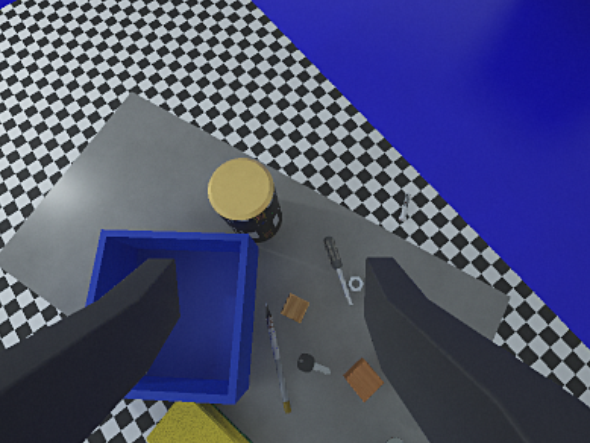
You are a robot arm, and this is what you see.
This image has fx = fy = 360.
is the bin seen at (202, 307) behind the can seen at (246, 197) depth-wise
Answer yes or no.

yes

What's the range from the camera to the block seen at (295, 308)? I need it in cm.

Maybe 41.6 centimetres.

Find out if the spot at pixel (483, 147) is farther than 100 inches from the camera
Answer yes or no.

no

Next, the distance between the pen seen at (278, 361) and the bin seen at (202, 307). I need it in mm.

I'd say 111 millimetres.

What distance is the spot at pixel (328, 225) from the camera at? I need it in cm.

Roughly 46.5 centimetres.

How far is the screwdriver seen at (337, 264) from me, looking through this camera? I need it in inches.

It's 17.3 inches away.

